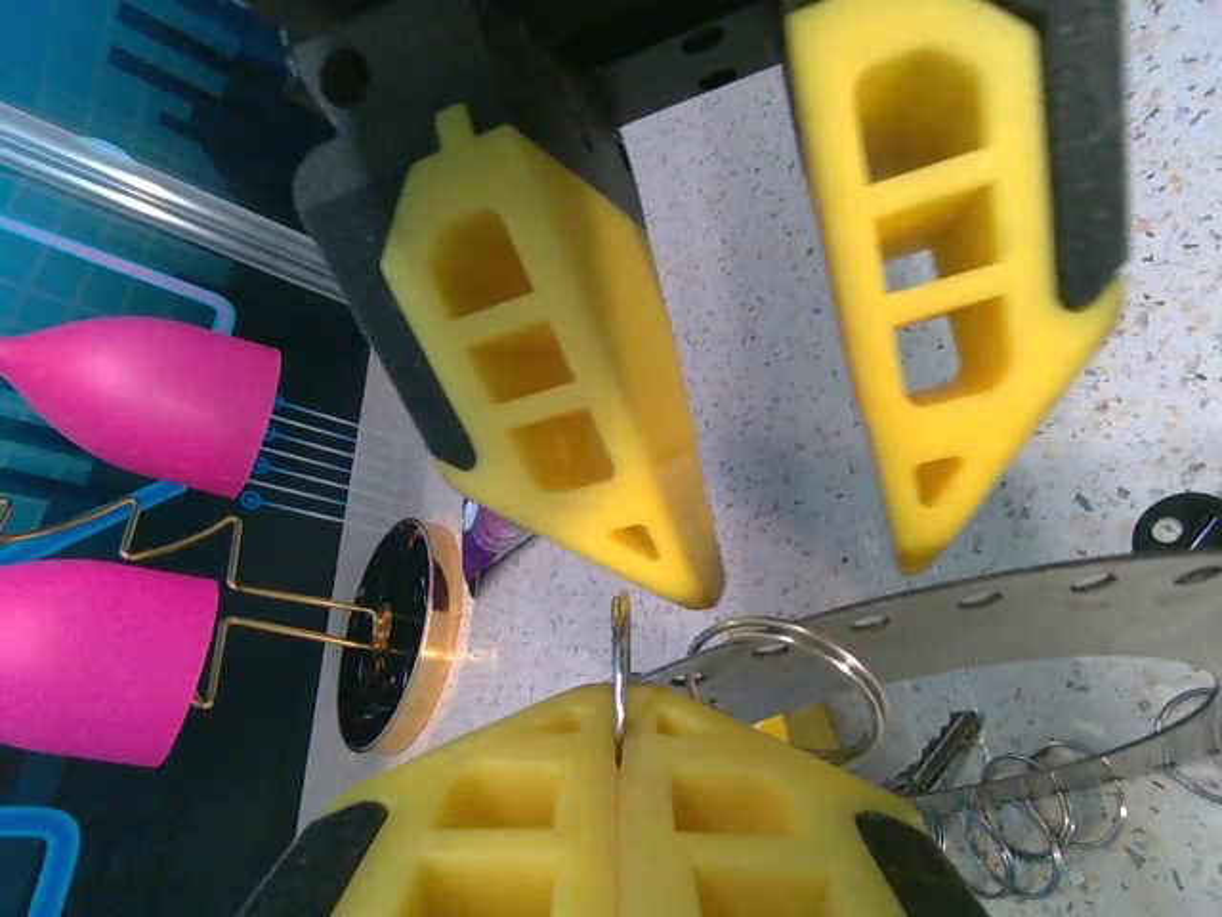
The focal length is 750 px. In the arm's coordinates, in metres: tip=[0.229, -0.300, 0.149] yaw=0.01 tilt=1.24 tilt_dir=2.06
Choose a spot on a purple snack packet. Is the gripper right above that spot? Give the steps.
Purple snack packet: pixel (489, 535)
Spot straight below the gripper: (1113, 800)
Gap right in the picture ≈ -0.259 m
Gap up in the picture ≈ 0.145 m
Picture right, in the arm's axes = (cos(yaw), sin(yaw)) = (cos(0.01), sin(0.01)) = (1.000, 0.010)
Picture up, in the arm's axes = (-sin(yaw), cos(yaw)) = (-0.010, 1.000)
Move = gap right × picture right + gap up × picture up = -0.259 × (1.000, 0.010) + 0.145 × (-0.010, 1.000) = (-0.260, 0.142) m
New position = tip + move = (0.229, -0.300) + (-0.260, 0.142) = (-0.031, -0.158) m
Distance to move = √((-0.260)² + 0.142²) = 0.296 m
Lined up (within 0.02 m)? 0.296 ≥ 0.02, so no
